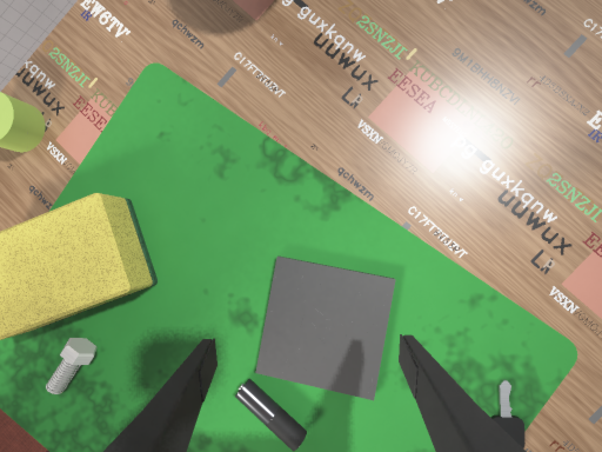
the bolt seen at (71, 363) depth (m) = 0.228
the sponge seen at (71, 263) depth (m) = 0.212
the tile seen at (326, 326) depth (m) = 0.223
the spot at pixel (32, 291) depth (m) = 0.215
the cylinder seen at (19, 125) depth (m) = 0.237
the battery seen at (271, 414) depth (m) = 0.218
